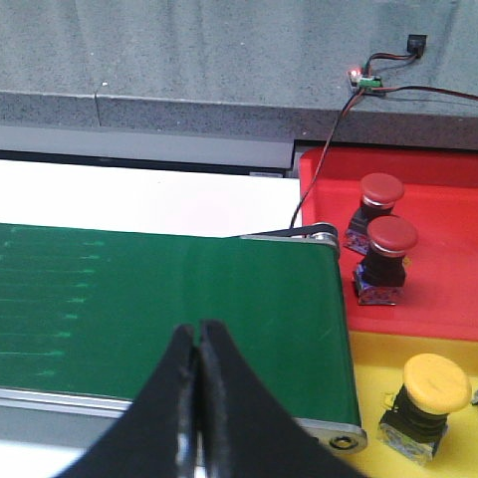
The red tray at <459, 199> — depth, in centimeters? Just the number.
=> 53.9
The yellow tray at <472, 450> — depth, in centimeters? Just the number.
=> 34.0
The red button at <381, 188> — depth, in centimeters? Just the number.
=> 43.5
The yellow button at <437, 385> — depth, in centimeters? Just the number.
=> 29.3
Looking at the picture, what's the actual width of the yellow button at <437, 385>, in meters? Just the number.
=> 0.038
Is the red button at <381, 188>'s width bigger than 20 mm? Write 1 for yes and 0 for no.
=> 1
